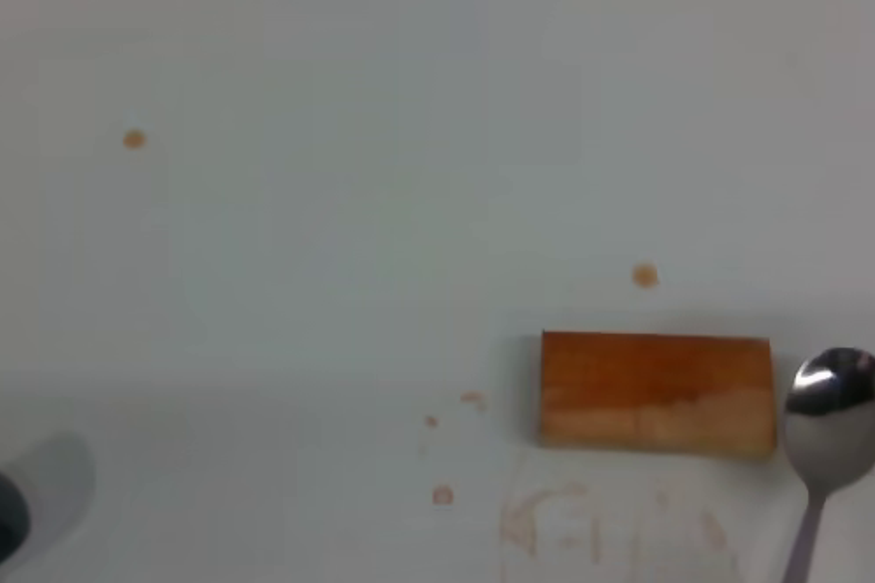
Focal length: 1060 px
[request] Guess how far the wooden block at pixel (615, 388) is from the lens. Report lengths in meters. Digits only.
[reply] 0.286
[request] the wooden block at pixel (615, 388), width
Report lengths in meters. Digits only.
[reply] 0.031
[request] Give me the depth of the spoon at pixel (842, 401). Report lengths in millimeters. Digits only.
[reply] 271
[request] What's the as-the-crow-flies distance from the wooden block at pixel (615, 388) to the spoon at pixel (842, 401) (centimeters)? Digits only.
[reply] 5.6
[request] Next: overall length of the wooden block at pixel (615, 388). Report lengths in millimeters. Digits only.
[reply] 60
